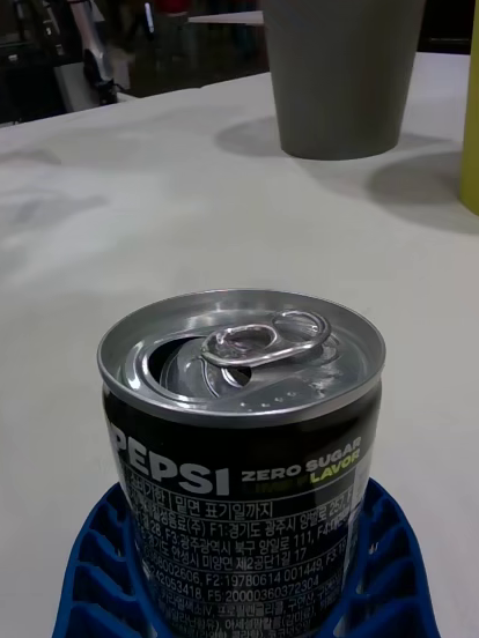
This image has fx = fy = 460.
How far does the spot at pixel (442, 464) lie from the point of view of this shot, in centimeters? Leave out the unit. 20.2
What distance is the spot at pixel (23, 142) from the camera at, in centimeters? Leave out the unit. 79.2
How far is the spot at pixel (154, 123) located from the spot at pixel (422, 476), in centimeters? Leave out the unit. 78.1
